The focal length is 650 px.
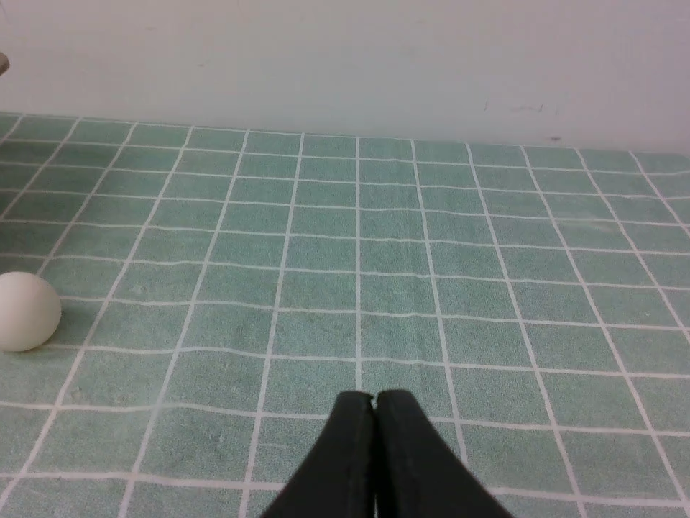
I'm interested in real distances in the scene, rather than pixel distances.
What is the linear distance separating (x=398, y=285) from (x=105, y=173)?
0.860 ft

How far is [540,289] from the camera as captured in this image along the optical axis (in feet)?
1.367

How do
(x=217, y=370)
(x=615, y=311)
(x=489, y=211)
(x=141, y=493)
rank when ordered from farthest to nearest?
(x=489, y=211)
(x=615, y=311)
(x=217, y=370)
(x=141, y=493)

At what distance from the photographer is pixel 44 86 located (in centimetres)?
58.6

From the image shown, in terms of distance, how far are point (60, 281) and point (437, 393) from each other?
238mm

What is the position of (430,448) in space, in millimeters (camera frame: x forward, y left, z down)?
(92, -12, 27)

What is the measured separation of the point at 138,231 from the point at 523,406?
0.281 m

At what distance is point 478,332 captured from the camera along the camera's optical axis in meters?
0.379

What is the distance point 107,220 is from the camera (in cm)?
46.4

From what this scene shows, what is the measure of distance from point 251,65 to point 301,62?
0.143 ft

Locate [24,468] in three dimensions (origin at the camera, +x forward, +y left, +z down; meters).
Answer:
(0.290, 0.141, 0.093)

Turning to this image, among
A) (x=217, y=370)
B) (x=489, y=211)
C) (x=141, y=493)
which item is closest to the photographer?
(x=141, y=493)

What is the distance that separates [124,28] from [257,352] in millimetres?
342

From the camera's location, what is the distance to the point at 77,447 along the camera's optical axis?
301 millimetres

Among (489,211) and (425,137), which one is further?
(425,137)

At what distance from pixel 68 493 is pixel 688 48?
1.862 feet

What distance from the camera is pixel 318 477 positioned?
8.5 cm

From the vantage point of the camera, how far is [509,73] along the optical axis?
0.572 metres

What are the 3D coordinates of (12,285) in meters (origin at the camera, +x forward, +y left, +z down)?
(0.336, 0.169, 0.014)

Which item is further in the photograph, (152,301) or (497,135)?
(497,135)

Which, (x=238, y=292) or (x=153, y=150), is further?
(x=153, y=150)

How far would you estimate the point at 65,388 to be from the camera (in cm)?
33.0

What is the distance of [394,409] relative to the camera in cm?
10.5
